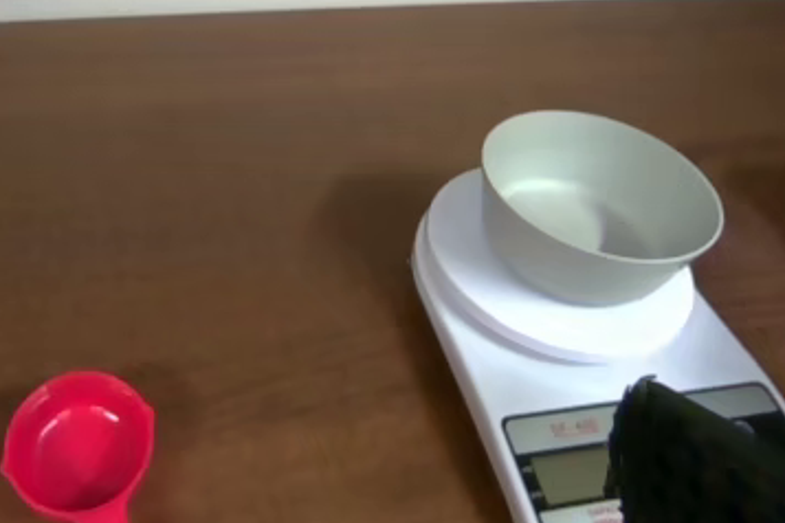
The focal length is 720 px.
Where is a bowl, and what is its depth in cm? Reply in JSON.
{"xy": [605, 216], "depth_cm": 40.7}
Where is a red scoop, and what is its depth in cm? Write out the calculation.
Location: (78, 453)
Endpoints: (6, 450), (143, 470)
Span in pixels = √((143 - 6)² + (470 - 450)²) = 138 px
Physical span ≈ 5.6 cm
Distance = focal length · physical span / span in pixels = 720 · 5.6 / 138 = 29.2 cm
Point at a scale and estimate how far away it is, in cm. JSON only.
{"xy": [546, 357], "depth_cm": 34.8}
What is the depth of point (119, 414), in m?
0.309
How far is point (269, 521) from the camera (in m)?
0.298
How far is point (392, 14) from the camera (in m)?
0.693
